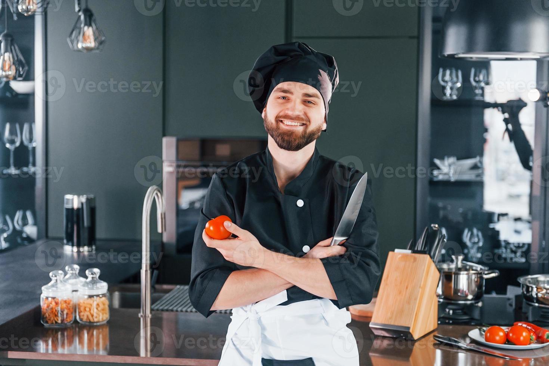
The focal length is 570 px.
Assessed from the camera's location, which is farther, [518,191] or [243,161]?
[518,191]

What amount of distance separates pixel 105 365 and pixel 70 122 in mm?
1804

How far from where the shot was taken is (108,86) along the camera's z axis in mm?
2889

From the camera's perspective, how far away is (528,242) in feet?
9.43

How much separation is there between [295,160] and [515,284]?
2170 mm

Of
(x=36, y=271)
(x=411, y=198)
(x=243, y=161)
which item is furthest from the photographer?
(x=411, y=198)

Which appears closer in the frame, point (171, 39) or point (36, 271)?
point (36, 271)

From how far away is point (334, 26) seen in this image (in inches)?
110

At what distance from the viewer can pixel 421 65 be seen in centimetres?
279

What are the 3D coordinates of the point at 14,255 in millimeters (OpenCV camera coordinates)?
(-1100, 307, 2418)

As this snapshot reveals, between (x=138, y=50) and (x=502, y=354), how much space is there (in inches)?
86.2

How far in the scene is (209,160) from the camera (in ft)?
9.40

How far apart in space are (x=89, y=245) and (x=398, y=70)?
1681 millimetres

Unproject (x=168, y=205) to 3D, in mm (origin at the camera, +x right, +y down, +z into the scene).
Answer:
(-538, 113, 2914)

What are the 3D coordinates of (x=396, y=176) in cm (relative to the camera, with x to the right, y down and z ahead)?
(60, -3, 281)

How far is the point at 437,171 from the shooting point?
287 cm

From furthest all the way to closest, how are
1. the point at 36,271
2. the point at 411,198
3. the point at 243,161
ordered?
1. the point at 411,198
2. the point at 36,271
3. the point at 243,161

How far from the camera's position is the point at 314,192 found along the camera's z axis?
4.02ft

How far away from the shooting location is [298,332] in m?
1.15

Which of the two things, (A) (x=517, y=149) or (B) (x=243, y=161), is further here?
(A) (x=517, y=149)

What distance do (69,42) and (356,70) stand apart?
133 cm

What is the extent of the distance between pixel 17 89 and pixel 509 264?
271 cm

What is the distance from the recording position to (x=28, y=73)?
2990mm
